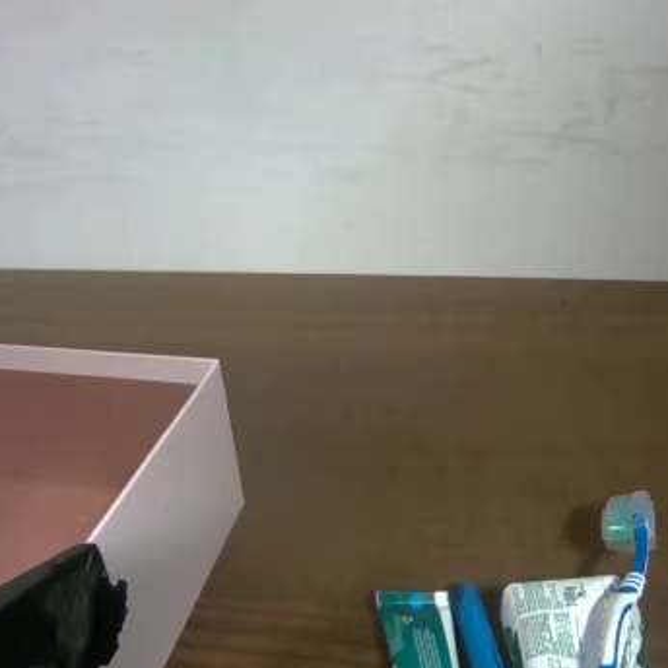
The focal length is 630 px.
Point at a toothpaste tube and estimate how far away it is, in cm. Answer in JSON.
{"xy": [414, 612], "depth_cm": 27.6}
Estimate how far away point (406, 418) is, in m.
0.42
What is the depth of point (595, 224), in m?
0.60
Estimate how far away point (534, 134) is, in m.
0.56
